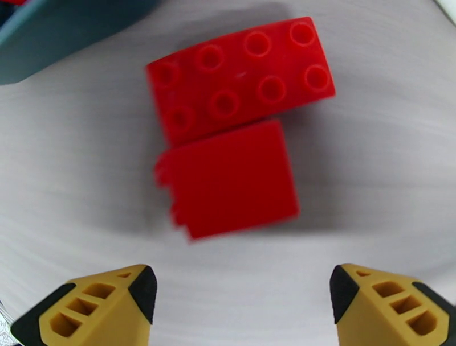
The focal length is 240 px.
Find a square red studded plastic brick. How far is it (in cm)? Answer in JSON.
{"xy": [230, 182], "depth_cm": 6.9}
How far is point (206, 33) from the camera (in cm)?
8.7
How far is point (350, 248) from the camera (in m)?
0.11
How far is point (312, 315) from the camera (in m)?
0.12
